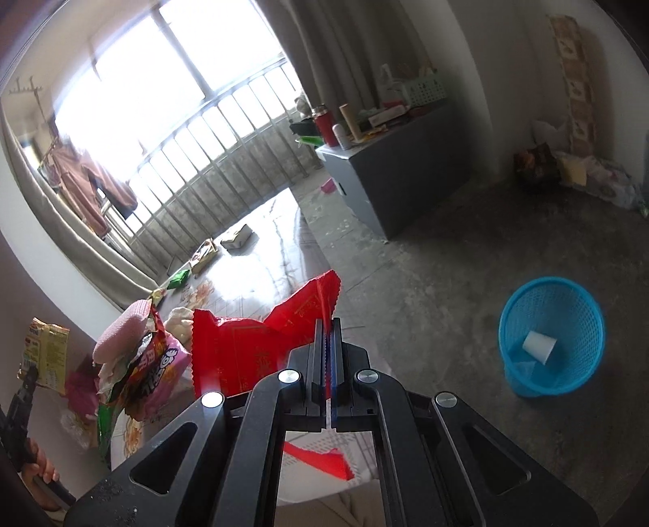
### Locate a white cup with one point.
538,345

### Does this frame include the red wrapper?
yes

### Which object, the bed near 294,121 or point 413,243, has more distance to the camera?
I'd need a view that shows the bed, and this one doesn't.

### What is the distance between the camera and point 326,165? Roughly is fine.
43 inches

### What's the camera depth reading for point 240,218? Roughly is fine.
85 inches

